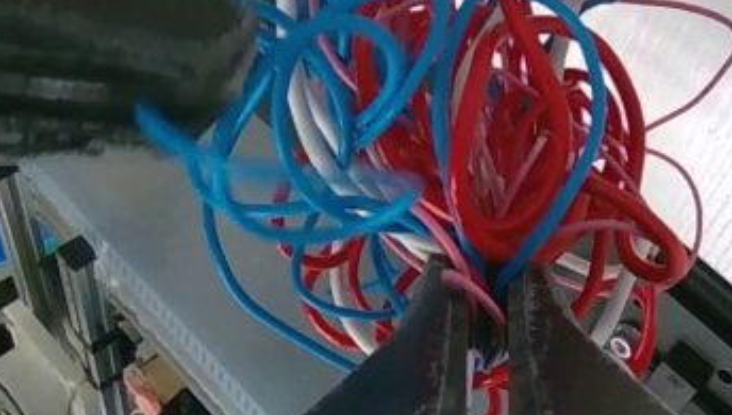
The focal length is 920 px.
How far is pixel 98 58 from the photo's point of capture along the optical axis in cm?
9.1

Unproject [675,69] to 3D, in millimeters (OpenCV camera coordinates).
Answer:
(94, -42, 268)

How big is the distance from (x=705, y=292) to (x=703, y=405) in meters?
0.048

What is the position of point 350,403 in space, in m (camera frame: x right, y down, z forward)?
(-0.001, 0.018, 0.089)

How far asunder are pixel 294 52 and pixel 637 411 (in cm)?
7.6

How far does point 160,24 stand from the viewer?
0.308ft

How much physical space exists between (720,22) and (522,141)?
0.144m

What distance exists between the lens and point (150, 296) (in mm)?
808

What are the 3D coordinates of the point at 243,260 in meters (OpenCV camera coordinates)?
(-0.076, 0.033, 0.609)

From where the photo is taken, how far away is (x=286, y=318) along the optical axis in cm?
60.8

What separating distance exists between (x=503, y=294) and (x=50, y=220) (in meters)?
0.857

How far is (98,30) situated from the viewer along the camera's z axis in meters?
0.090

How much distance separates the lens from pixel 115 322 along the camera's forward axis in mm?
968

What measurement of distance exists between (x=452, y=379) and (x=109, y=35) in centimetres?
4.7

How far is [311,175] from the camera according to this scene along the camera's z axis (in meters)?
0.143

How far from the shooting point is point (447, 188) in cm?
12.9

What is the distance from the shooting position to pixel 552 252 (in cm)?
13.0
